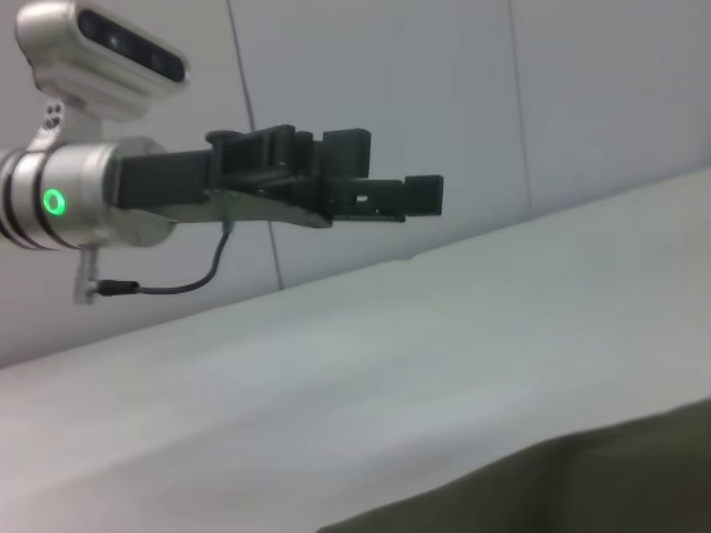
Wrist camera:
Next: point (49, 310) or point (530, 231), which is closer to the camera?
Going with point (49, 310).
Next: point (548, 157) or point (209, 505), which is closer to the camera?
Going with point (209, 505).
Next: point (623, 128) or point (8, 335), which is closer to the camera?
Going with point (8, 335).
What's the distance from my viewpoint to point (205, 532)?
It's about 42.4 cm away.
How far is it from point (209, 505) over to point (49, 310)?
46.2 cm or so.
